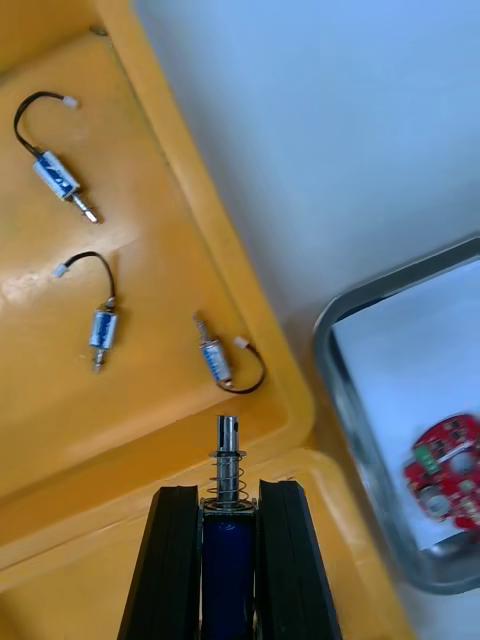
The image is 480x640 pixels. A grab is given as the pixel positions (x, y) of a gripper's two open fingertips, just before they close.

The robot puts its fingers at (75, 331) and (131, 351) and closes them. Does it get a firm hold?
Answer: Yes

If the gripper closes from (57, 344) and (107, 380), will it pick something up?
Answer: No

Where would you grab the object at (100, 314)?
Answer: [[81, 324], [130, 339]]

